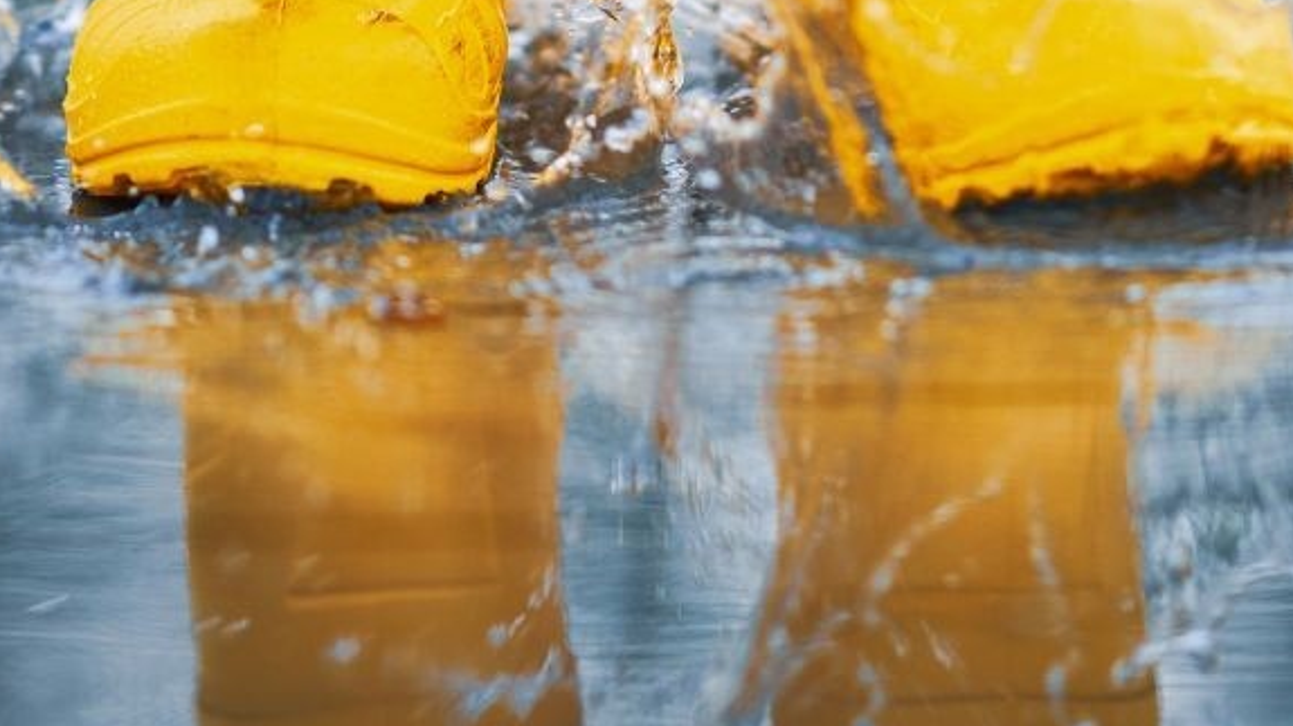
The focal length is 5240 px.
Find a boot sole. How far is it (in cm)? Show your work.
Location: (270, 171)
Edge pixels: (70, 167), (484, 176)
Apparent span = √((484 - 70)² + (176 - 167)²) = 414 px
Physical span ≈ 8.4 cm
Distance = focal length · physical span / apparent span = 5240 · 8.4 / 414 = 106.3 cm
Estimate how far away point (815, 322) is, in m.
1.02
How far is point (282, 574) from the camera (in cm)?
94.1
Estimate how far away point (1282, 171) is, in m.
1.09
